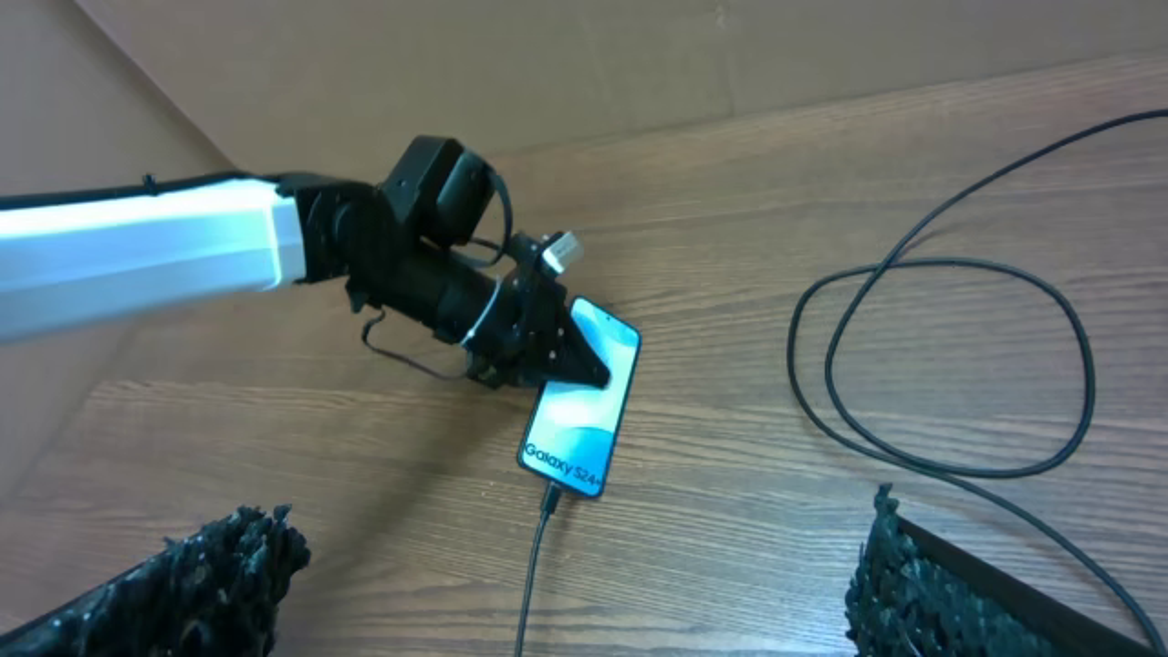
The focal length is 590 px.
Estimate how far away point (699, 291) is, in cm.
55.0
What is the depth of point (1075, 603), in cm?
32.8
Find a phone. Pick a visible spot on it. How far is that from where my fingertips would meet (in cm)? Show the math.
Where the fingertips would meet: at (576, 543), depth ≈ 9.5 cm
Phone: at (573, 426), depth ≈ 47.3 cm
Forward = object depth - fingertip depth = 47.3 - 9.5 = 37.8 cm
Right of the fingertips ≈ -0.3 cm
Down from the fingertips ≈ 4.5 cm
Straight-line distance = √(forward² + right² + down²) = √(37.8² + (-0.3)² + 4.5²) = 38.1 cm
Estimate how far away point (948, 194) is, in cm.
51.3
